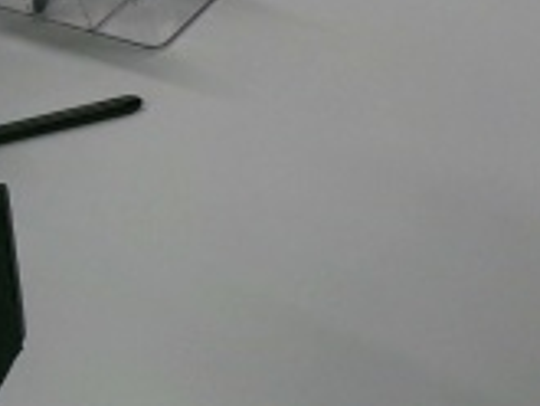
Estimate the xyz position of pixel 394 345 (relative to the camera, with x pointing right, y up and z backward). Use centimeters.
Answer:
(3.7, -4.2, -21.3)

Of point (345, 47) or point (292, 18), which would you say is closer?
point (345, 47)

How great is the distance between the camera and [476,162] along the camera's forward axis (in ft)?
0.841

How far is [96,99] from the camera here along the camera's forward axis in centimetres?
31.1

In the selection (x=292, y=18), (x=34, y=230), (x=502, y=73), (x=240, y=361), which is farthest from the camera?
(x=292, y=18)

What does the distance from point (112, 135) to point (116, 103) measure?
0.016 meters

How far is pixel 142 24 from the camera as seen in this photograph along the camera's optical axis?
32.1 centimetres

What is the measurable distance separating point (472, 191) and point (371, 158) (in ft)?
0.128

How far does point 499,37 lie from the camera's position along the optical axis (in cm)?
30.1

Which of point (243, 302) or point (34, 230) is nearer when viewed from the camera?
point (243, 302)

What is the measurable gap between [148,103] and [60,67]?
0.185 feet

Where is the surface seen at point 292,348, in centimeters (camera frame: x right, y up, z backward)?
(0.7, -4.4, -21.7)

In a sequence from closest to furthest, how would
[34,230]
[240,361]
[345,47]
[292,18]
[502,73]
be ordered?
1. [240,361]
2. [34,230]
3. [502,73]
4. [345,47]
5. [292,18]

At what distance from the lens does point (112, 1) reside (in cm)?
31.8

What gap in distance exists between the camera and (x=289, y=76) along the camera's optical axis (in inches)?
11.91

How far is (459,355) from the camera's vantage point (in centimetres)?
20.8

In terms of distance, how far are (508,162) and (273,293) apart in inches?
3.86

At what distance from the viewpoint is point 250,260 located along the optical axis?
242mm

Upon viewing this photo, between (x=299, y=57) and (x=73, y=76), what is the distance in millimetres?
104

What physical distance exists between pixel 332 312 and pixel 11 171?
146 mm

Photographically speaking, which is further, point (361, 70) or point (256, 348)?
point (361, 70)

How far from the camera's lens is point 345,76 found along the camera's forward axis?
11.71 inches

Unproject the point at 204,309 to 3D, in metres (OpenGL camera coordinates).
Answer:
(-0.021, -0.034, -0.231)
